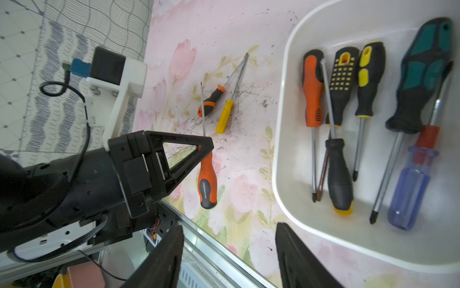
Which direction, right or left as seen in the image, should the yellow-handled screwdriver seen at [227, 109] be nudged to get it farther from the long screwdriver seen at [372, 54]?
Left.
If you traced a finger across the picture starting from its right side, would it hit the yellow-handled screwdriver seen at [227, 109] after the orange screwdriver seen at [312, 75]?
Yes.
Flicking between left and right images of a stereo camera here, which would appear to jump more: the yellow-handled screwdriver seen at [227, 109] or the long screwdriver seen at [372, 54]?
The long screwdriver.
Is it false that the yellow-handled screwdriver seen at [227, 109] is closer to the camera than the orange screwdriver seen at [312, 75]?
Yes.
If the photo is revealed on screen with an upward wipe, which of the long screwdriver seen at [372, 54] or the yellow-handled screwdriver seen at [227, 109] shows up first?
The yellow-handled screwdriver.
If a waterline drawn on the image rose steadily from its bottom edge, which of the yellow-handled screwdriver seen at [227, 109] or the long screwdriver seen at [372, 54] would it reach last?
The long screwdriver.
